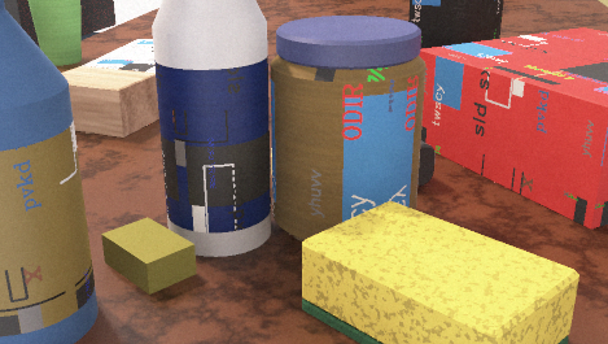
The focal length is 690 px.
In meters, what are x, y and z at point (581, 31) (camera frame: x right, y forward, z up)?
(0.231, 0.590, 0.117)

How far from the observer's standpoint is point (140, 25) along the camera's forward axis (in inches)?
41.97

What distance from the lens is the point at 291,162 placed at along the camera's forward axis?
0.382m

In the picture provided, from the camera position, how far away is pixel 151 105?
602 millimetres

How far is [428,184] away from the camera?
481 millimetres

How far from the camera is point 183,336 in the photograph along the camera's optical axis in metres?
0.316

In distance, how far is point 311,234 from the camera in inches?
15.32

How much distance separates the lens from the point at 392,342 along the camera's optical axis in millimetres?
297

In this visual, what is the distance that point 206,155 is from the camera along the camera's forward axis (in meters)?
0.363

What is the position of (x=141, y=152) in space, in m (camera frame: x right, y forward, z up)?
(-0.129, 0.541, 0.015)

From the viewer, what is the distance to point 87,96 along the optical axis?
0.570m
